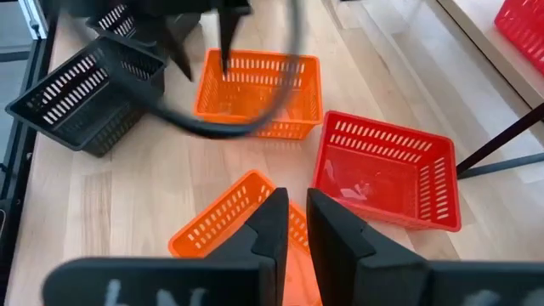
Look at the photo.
> From the wrist camera view, how far is the orange basket located at [235, 96] from the fingertips in millimetres? Digits only.
318
> Sideways move to line up with the black basket located at [76, 107], please. Measure in millimetres.
left 281
> Range to the red basket located at [384, 171] in millimetres? Digits only.
358
